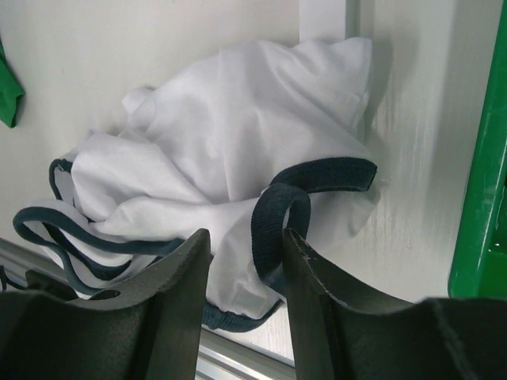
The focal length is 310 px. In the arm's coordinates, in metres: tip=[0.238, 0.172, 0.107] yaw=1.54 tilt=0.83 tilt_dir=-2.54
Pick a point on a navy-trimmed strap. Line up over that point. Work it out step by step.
Navy-trimmed strap: pixel (341, 173)
Spot straight below the gripper: (318, 194)
Error right in the picture ~ 0.030 m
Error up in the picture ~ 0.026 m
Picture right, in the arm's axes = (cos(yaw), sin(yaw)) = (cos(1.54), sin(1.54)) = (0.031, 1.000)
Picture up, in the arm's axes = (-sin(yaw), cos(yaw)) = (-1.000, 0.031)
Move = error right * picture right + error up * picture up = 0.030 * (0.031, 1.000) + 0.026 * (-1.000, 0.031) = (-0.025, 0.031) m
Goal = tip + move = (0.238, 0.172) + (-0.025, 0.031) = (0.213, 0.203) m
Length of the move = sqrt((-0.025)**2 + 0.031**2) = 0.040 m
Lined up already (within 0.02 m)? 0.040 >= 0.02, so no
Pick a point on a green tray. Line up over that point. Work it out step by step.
Green tray: pixel (478, 275)
Spot straight below the gripper: (318, 194)
Error right in the picture ~ 0.096 m
Error up in the picture ~ -0.010 m
Picture right, in the arm's axes = (cos(yaw), sin(yaw)) = (cos(1.54), sin(1.54)) = (0.031, 1.000)
Picture up, in the arm's axes = (-sin(yaw), cos(yaw)) = (-1.000, 0.031)
Move = error right * picture right + error up * picture up = 0.096 * (0.031, 1.000) + (-0.010) * (-1.000, 0.031) = (0.013, 0.096) m
Goal = tip + move = (0.238, 0.172) + (0.013, 0.096) = (0.251, 0.268) m
Length of the move = sqrt(0.013**2 + 0.096**2) = 0.097 m
Lined up already (within 0.02 m)? 0.097 >= 0.02, so no
